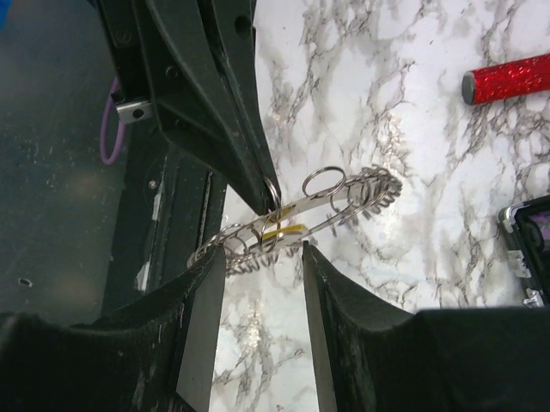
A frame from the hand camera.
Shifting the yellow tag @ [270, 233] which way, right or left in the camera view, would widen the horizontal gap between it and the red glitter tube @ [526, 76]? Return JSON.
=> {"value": "left"}
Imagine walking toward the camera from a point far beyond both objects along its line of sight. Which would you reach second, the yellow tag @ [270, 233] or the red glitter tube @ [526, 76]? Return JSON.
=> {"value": "the yellow tag"}
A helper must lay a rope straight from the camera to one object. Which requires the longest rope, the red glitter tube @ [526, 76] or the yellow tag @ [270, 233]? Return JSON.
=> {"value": "the red glitter tube"}
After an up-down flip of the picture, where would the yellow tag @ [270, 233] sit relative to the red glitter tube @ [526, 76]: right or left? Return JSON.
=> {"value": "left"}
